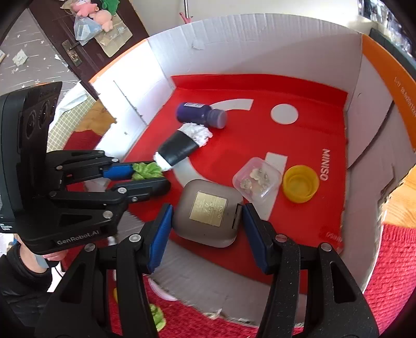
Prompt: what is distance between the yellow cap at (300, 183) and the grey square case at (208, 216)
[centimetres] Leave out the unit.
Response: 7.9

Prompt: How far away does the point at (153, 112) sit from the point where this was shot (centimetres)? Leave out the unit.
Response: 23.3

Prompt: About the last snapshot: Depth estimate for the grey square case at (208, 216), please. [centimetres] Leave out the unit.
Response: 10.7

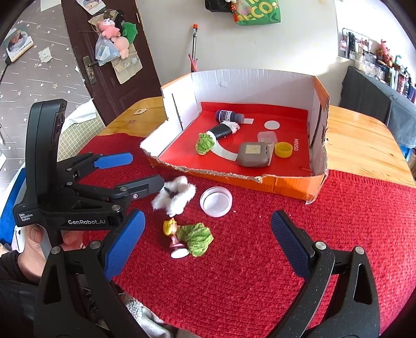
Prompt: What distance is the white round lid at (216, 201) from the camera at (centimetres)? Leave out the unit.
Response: 20.8

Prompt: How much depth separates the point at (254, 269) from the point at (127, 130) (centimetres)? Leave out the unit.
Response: 29.9

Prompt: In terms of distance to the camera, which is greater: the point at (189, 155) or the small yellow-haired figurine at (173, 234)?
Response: point at (189, 155)

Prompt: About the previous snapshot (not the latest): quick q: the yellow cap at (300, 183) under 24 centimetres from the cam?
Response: yes

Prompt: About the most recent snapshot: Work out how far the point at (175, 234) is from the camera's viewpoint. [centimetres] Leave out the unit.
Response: 17.4

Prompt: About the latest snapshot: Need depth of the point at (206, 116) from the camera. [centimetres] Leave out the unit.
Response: 37.7

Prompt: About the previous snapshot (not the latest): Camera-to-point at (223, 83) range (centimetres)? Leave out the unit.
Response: 20.1

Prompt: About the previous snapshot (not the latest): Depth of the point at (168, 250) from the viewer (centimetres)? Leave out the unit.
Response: 11.1

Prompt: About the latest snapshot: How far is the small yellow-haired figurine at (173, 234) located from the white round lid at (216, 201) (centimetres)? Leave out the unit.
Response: 7.0

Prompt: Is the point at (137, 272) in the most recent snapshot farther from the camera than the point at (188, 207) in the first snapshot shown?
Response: yes

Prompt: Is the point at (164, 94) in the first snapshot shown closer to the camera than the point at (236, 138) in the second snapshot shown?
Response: yes

